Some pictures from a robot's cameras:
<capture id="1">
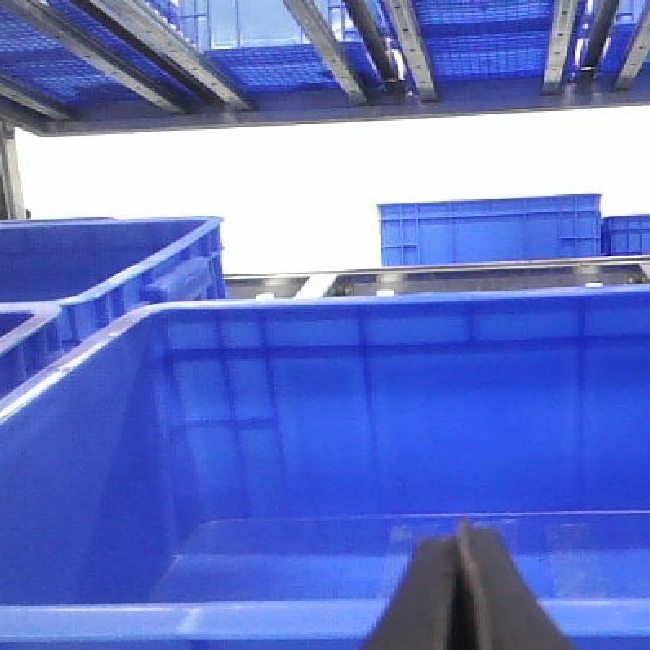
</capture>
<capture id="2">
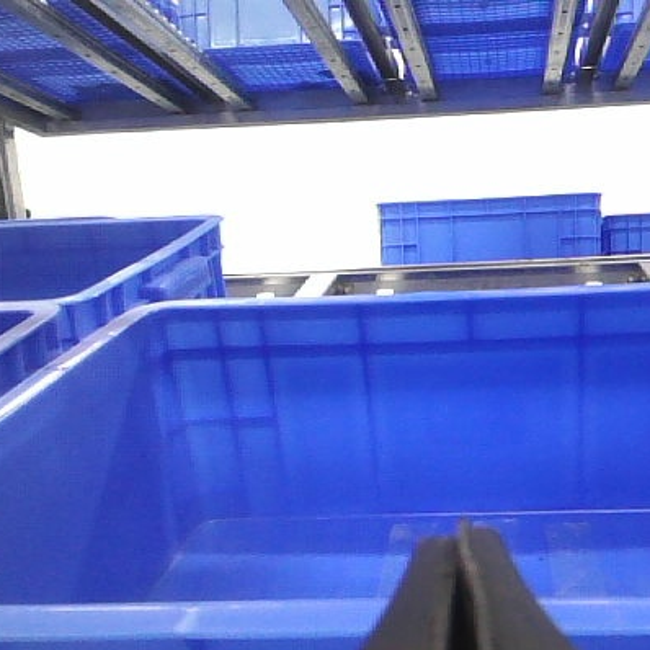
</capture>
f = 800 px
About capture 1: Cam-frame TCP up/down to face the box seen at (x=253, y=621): Down
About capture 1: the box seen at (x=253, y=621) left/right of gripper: Left
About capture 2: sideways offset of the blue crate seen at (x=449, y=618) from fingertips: 0.2 cm to the left
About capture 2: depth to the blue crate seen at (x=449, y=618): 9.0 cm
